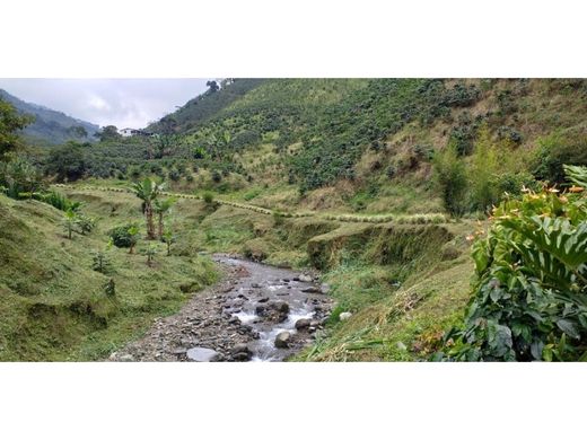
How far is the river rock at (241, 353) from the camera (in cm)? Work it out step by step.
Edges: (230, 353), (253, 353)
True size: about 30.5 cm
Size in pixels = 253 - 230 = 23 px
Focal length: about 470 px
Distance = focal length * true size / size in pixels = 470 * 30.5 / 23 = 623.3 cm
